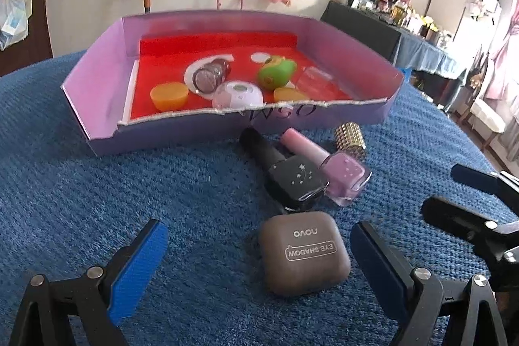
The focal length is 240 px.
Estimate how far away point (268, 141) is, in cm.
20.3
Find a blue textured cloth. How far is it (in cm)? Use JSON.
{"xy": [326, 336], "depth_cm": 9.8}
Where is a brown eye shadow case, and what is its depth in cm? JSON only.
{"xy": [304, 255], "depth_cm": 11.6}
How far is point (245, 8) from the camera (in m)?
1.24
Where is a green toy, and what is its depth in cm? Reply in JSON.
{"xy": [277, 71], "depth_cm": 24.8}
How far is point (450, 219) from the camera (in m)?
0.10
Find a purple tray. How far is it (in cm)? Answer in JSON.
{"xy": [94, 88], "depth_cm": 17.0}
